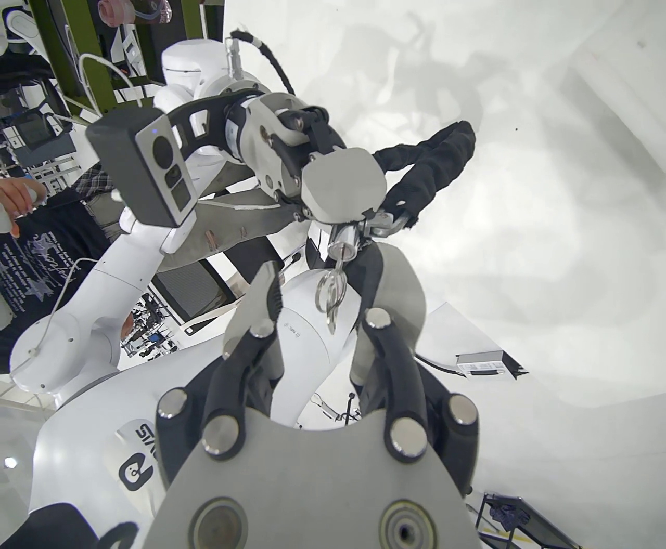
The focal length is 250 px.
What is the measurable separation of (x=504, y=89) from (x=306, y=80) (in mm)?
306

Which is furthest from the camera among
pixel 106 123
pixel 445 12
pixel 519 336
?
pixel 519 336

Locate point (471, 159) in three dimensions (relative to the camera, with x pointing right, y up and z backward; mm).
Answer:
(214, 149, -334)

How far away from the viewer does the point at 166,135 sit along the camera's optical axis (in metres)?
0.14

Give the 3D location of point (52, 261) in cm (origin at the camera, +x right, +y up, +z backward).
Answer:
(-60.2, 1.1, -53.7)

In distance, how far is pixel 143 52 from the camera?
892mm

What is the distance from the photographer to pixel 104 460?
0.823 feet

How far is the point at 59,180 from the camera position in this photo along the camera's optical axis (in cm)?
449.7

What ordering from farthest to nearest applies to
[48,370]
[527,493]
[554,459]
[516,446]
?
[527,493] → [516,446] → [554,459] → [48,370]

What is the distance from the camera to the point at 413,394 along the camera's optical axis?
0.06 m

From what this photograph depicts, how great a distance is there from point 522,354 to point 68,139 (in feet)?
22.19

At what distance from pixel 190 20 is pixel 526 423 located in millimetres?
2408

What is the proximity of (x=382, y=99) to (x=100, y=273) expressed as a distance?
536mm

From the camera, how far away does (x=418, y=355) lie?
1.60 meters

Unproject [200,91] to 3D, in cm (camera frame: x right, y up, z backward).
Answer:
(-10.3, 15.3, -21.1)

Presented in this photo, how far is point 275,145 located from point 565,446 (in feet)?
6.90

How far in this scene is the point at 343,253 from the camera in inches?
5.99

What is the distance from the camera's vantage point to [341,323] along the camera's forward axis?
554 millimetres

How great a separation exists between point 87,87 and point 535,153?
97.8 cm

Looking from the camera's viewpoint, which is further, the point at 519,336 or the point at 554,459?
the point at 554,459

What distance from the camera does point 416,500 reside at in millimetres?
48

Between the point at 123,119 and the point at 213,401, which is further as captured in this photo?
the point at 123,119

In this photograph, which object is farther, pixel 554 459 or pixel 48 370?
pixel 554 459
